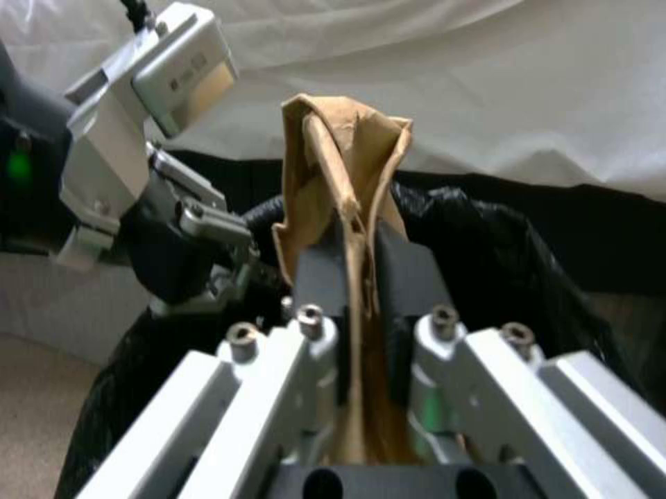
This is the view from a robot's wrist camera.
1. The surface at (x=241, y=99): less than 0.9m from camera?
yes
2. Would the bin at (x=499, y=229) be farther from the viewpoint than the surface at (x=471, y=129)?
no
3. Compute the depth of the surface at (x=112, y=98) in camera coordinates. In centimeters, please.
It's roughly 12.1cm from the lens.
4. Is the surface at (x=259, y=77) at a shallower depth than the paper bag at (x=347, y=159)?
no
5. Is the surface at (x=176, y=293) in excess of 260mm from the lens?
no
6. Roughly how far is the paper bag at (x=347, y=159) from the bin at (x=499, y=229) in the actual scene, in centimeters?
roughly 8.9cm
